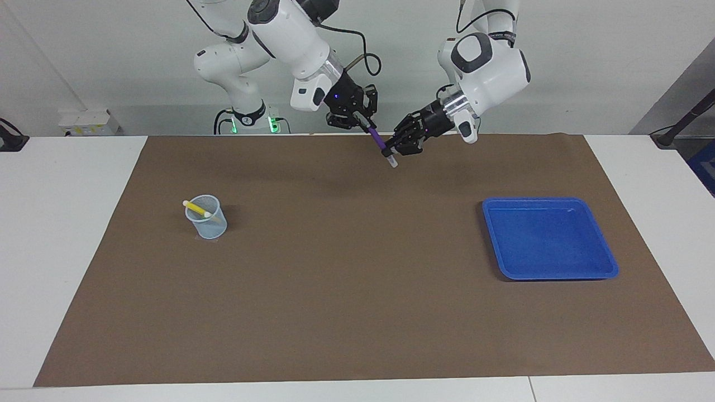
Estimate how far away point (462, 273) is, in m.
0.94
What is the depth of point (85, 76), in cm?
168.8
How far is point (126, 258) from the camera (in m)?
0.94
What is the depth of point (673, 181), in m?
1.16
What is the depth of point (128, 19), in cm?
148.9
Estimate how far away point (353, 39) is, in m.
1.61
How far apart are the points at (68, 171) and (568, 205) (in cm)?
160.3
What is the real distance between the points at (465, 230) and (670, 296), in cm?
55.3
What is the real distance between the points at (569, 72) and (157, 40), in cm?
204.4
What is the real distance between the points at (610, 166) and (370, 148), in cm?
83.5
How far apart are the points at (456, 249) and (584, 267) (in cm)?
35.2
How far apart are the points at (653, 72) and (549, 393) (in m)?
1.92
